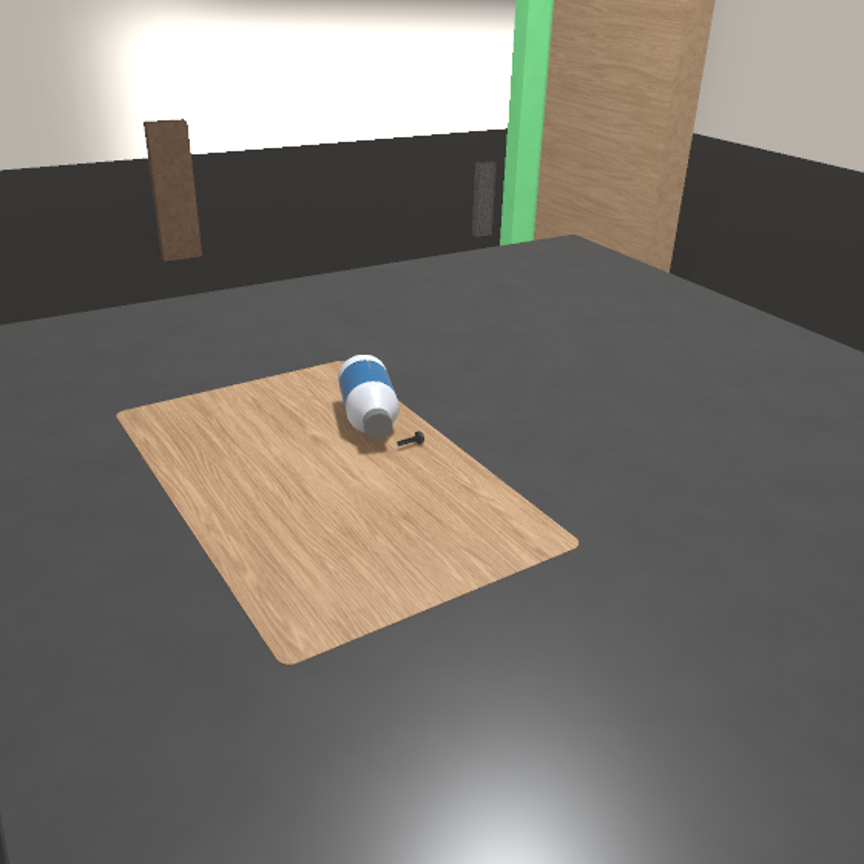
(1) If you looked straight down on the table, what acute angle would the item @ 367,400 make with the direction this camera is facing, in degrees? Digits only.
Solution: 13
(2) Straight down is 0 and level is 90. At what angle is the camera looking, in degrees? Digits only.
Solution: 61
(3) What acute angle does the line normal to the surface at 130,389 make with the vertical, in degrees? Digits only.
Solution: 0
